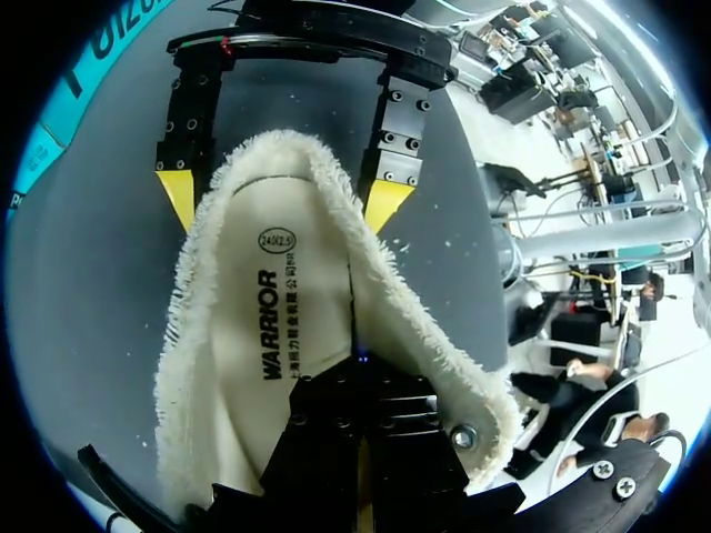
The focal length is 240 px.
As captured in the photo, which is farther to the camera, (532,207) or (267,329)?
(532,207)

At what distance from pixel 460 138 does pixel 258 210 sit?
20.7 centimetres

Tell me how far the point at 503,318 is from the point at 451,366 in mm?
172

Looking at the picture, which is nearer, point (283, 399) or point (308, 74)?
point (283, 399)

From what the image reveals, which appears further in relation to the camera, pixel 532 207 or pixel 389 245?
pixel 532 207

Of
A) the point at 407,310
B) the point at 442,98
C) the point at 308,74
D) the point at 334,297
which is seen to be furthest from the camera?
the point at 442,98

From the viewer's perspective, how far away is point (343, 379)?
0.086 meters

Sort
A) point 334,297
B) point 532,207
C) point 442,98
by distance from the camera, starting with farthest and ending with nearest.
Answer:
point 532,207 > point 442,98 > point 334,297

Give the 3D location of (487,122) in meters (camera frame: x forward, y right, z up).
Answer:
(1.460, 1.043, 1.253)

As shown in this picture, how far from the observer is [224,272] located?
3.55 inches

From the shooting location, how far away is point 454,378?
0.067m

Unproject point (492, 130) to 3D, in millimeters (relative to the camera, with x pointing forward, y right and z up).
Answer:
(1479, 1094, 1193)

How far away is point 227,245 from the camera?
0.297ft

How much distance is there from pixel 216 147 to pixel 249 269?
87mm

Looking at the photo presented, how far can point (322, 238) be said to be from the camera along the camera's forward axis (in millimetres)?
106

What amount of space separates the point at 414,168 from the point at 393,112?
28mm

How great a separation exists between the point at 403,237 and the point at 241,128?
13.2 centimetres

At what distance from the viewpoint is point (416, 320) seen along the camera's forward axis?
0.082 metres

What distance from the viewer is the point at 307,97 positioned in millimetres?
134

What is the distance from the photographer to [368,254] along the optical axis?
0.302 ft

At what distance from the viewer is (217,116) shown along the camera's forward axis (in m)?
0.108

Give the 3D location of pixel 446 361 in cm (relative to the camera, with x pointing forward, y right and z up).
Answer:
(7.1, 2.8, -3.0)

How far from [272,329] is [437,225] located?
13.4 centimetres
